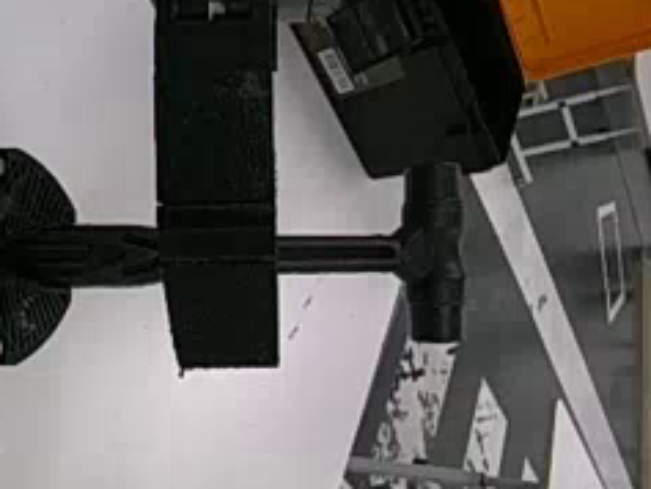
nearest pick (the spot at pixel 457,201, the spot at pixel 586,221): the spot at pixel 457,201
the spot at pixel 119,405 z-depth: 0.374 m
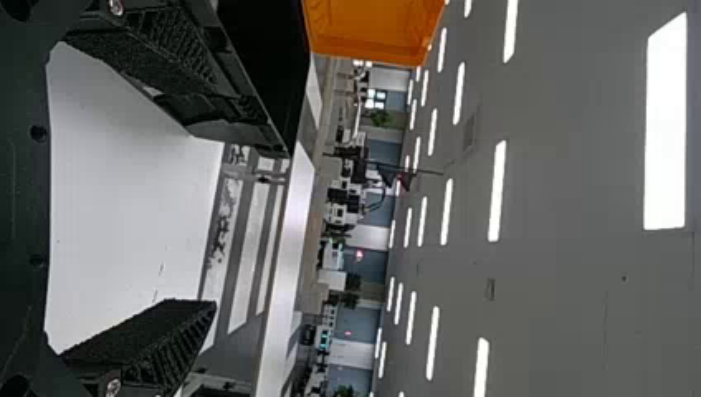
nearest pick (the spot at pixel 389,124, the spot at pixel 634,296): the spot at pixel 634,296
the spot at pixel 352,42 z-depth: 0.561 m
